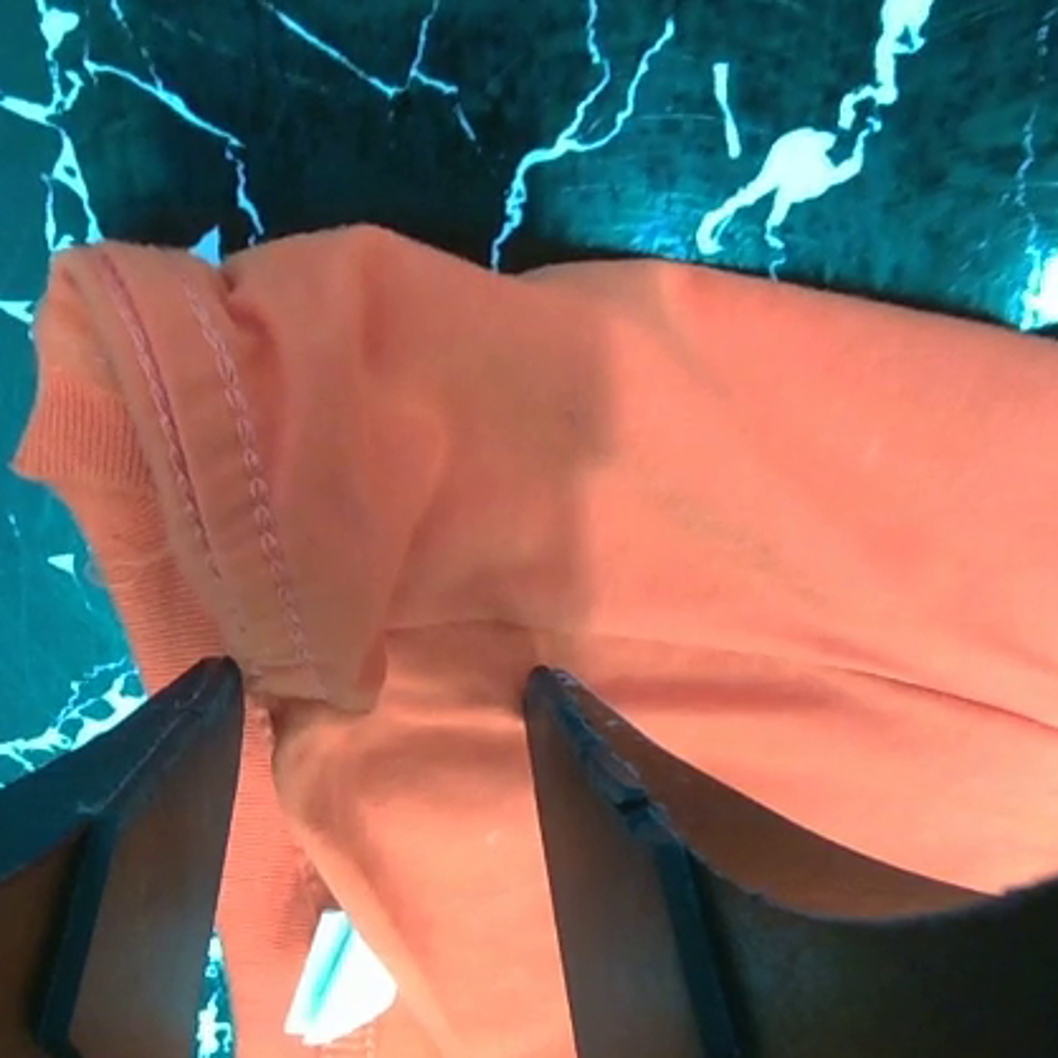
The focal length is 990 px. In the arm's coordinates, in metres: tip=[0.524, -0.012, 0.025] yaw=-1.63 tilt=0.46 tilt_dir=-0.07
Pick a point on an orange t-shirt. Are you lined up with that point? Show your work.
Orange t-shirt: at (874, 553)
Going straight down, the gripper lands at: (383, 683)
Error right in the image ~ 0.069 m
Error up in the image ~ 0.024 m
Image right, in the arm's axes = (cos(yaw), sin(yaw)) = (cos(-1.63), sin(-1.63)) = (-0.059, -0.998)
Image up, in the arm's axes = (-sin(yaw), cos(yaw)) = (0.998, -0.059)
Move = error right * image right + error up * image up = 0.069 * (-0.059, -0.998) + 0.024 * (0.998, -0.059) = (0.020, -0.070) m
Target = tip + move = (0.524, -0.012) + (0.020, -0.070) = (0.544, -0.082) m
Length of the move = sqrt(0.020**2 + (-0.070)**2) = 0.073 m
Lined up (within 0.02 m)? 0.073 >= 0.02, so no
